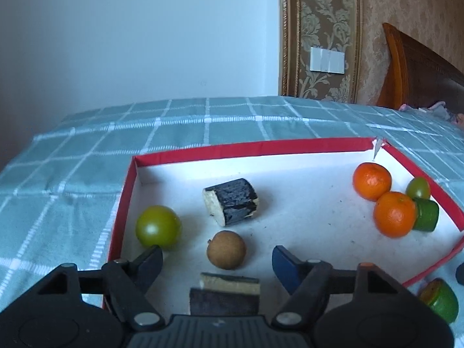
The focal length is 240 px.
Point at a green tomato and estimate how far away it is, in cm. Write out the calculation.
Pixel: (159, 225)
Edge pixels: (135, 225), (181, 227)
Size in pixels = sqrt((181 - 135)^2 + (227 - 225)^2) = 46 px
True size ≈ 3.2 cm
Depth = focal length * true size / size in pixels = 240 * 3.2 / 46 = 16.7 cm
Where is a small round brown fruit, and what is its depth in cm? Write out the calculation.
Pixel: (226, 249)
Edge pixels: (207, 246), (245, 253)
Size in pixels = sqrt((245 - 207)^2 + (253 - 246)^2) = 39 px
True size ≈ 2.5 cm
Depth = focal length * true size / size in pixels = 240 * 2.5 / 39 = 15.4 cm
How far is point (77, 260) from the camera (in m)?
0.165
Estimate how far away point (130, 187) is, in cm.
20.2
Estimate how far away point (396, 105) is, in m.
0.835
